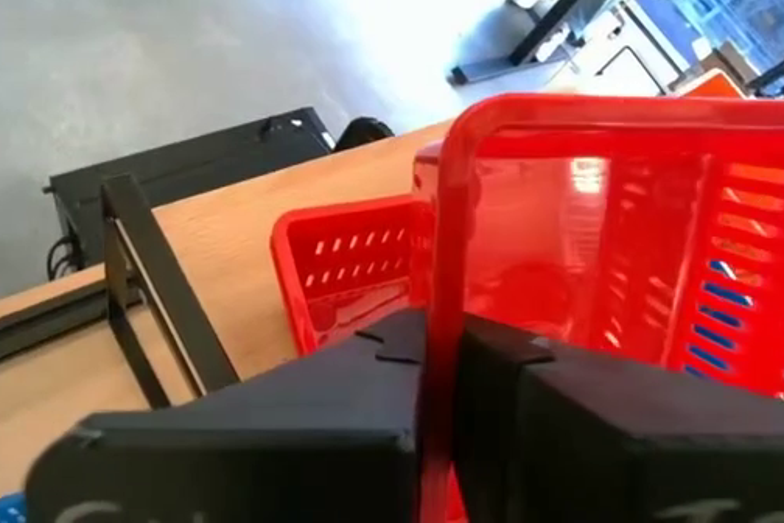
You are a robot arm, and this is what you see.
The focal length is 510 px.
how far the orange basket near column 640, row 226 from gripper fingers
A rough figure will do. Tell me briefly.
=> About 108 millimeters straight-line.
